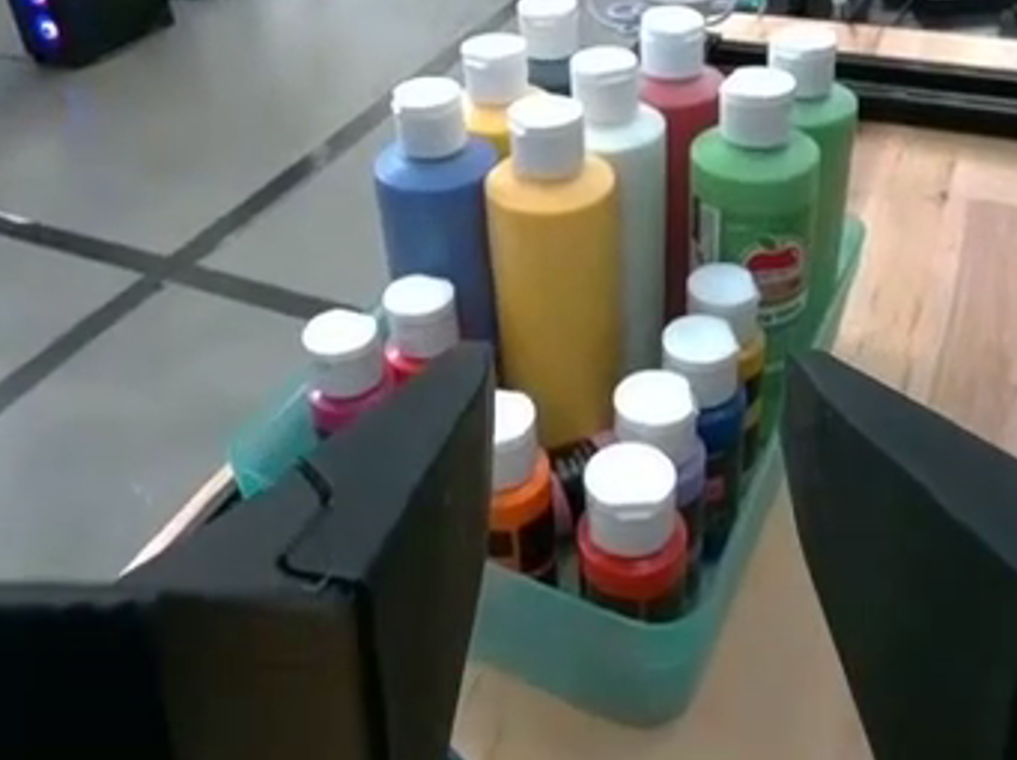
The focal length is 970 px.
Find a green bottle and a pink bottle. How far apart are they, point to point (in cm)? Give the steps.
Green bottle: at (759, 159), depth: about 36.1 cm
Pink bottle: at (341, 335), depth: about 34.7 cm
Difference across the image: about 16.6 cm
Depth difference = 36.1 - 34.7 = 1.4 cm
Distance = sqrt(difference across the image^2 + depth difference^2) = sqrt(16.6^2 + 1.4^2) = 16.7 cm
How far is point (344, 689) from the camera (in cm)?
5.7
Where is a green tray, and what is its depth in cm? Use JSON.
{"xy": [612, 663], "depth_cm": 30.1}
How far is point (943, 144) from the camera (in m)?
0.65
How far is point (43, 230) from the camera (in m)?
2.33
